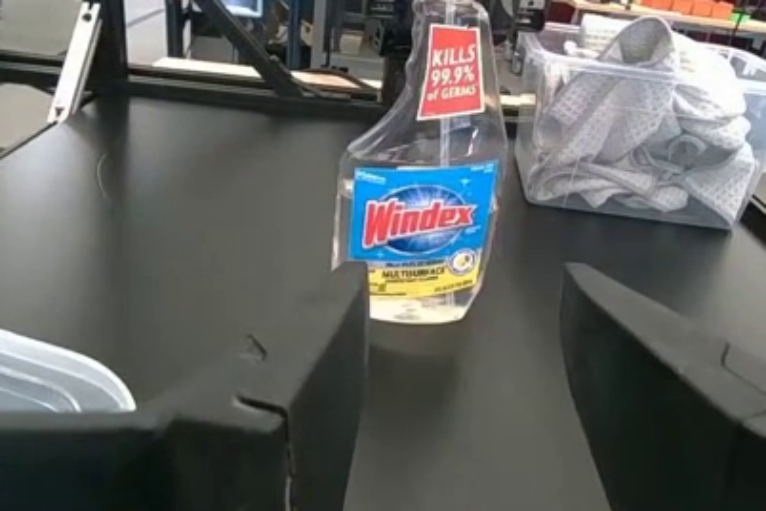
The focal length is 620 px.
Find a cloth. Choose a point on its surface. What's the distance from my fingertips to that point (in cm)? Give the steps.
Where the fingertips would meet: at (470, 284), depth ≈ 10.9 cm
Cloth: at (643, 124), depth ≈ 55.6 cm
Ahead = object depth - fingertip depth = 55.6 - 10.9 = 44.7 cm
Right of the fingertips ≈ 20.0 cm
Down from the fingertips ≈ -6.7 cm
Total distance = √(ahead² + right² + down²) = √(44.7² + 20.0² + (-6.7)²) = 49.4 cm
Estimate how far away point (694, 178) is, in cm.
58.4
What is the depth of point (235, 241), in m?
0.48
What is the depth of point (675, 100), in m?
0.54
